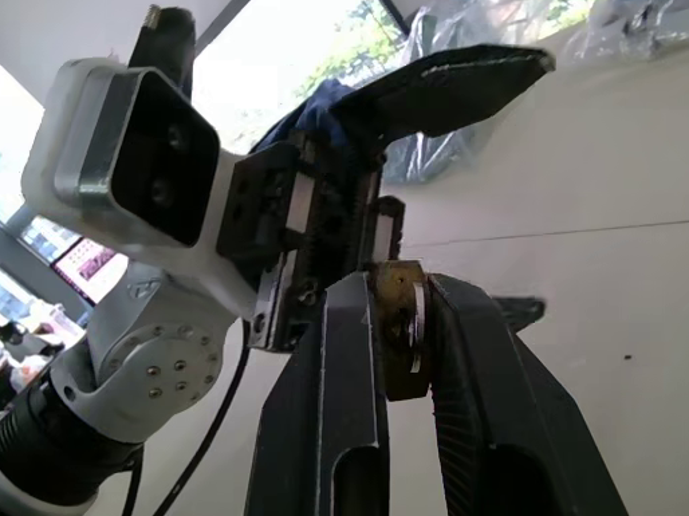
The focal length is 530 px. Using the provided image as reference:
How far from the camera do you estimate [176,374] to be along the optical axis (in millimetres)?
222

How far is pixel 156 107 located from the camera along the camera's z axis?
5.74 inches

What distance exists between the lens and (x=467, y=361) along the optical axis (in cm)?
7.0

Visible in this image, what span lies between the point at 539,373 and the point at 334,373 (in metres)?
0.03

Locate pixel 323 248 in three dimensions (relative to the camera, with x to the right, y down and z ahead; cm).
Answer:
(-0.7, -0.3, 17.1)

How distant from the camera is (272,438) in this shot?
63 millimetres

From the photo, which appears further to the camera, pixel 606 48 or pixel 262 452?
pixel 606 48

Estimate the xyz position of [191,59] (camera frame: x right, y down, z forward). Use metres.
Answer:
(-0.050, -0.065, 0.173)

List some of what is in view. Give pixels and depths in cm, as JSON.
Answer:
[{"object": "brass padlock", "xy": [402, 323], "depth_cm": 9.2}]

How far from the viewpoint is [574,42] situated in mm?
462

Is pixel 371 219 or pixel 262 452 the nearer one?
pixel 262 452

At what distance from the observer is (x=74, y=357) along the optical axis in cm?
22.3

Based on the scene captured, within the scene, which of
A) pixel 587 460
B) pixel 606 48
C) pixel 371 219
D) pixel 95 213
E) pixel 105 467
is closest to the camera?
pixel 587 460

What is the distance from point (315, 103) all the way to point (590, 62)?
0.37 m

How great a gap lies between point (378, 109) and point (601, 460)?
0.13 metres

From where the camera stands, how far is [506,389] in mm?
66

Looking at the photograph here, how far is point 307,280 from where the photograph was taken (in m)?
0.17

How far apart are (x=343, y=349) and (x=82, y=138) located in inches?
4.00
